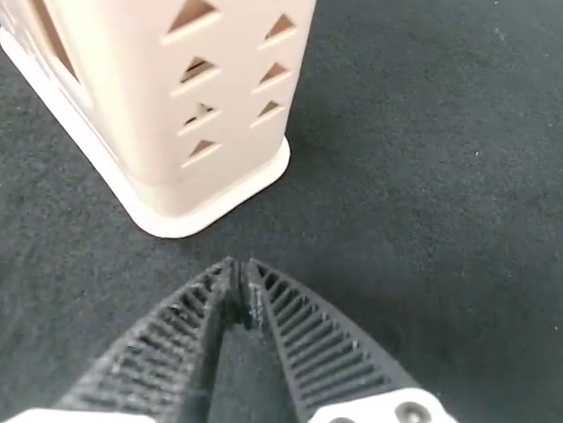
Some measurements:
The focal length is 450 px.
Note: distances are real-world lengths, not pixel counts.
Distance from pixel (x=383, y=305) to pixel (x=145, y=375)?
Roughly 9.9cm
Distance from pixel (x=417, y=300) to pixel (x=288, y=52)?
Roughly 9.9cm
Distance from pixel (x=187, y=248) to pixel (x=247, y=122)?
Roughly 5.5cm
Say whether pixel (x=158, y=250) is located less than 10cm from the camera that shot this. Write 1 for yes and 0 for no.
0
Camera distance of pixel (x=247, y=122)?
Roughly 13.8cm
